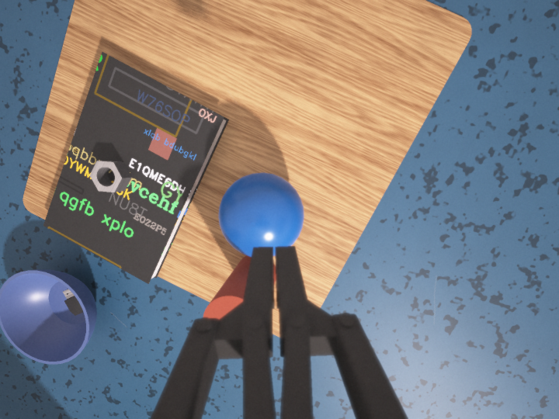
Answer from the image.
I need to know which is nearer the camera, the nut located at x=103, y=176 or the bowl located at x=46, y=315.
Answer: the nut
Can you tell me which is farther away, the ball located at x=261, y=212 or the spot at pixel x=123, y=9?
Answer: the spot at pixel x=123, y=9
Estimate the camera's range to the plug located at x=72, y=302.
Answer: 27.4 cm
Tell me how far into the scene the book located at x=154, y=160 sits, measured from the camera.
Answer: 23.9 cm
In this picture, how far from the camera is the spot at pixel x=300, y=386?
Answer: 6.6 cm
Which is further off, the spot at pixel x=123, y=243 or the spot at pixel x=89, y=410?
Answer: the spot at pixel x=89, y=410
